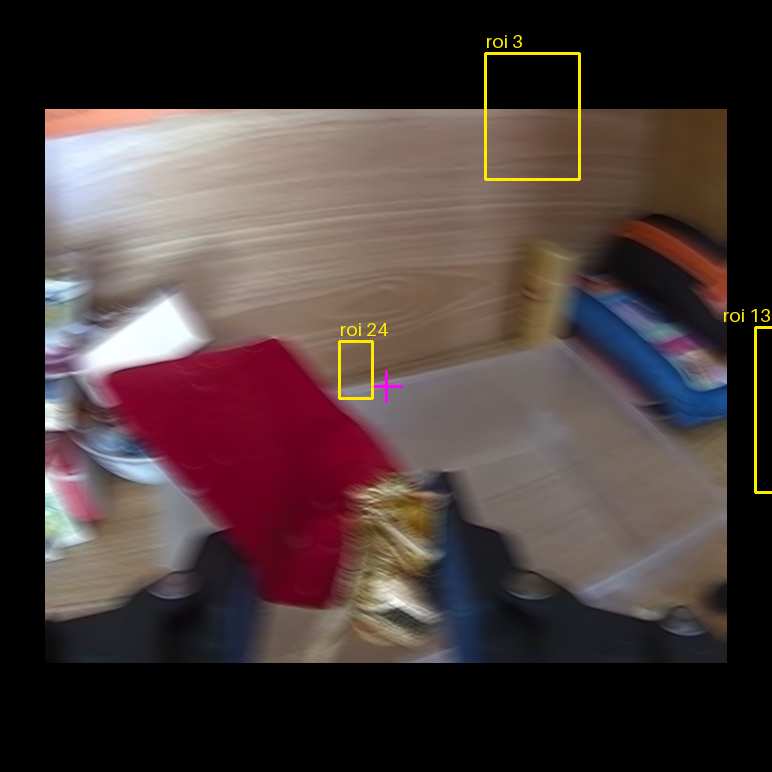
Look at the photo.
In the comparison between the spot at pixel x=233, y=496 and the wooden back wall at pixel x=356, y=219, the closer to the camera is the spot at pixel x=233, y=496.
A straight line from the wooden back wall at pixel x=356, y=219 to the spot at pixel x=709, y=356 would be 30.0 centimetres long.
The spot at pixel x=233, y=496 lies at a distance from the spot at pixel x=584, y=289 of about 39.5 centimetres.
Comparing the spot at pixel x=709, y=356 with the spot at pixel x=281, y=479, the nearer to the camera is the spot at pixel x=281, y=479.
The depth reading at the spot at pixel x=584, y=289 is 41.7 centimetres.
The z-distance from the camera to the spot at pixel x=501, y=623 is 7.7 centimetres.
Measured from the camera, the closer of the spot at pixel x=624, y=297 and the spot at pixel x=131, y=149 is the spot at pixel x=131, y=149.
